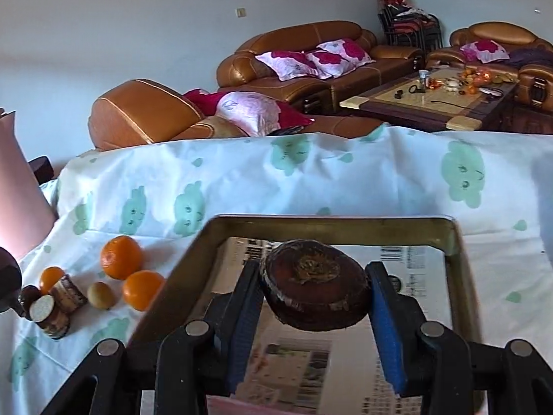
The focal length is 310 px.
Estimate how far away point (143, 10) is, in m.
1.883
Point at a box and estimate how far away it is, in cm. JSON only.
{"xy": [333, 231], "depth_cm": 24.2}
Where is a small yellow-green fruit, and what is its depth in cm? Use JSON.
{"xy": [102, 295], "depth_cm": 22.2}
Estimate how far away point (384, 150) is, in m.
0.289
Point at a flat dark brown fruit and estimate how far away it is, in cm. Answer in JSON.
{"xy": [315, 290], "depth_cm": 9.8}
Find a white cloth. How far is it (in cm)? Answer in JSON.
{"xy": [459, 172], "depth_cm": 26.6}
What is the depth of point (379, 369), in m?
0.165
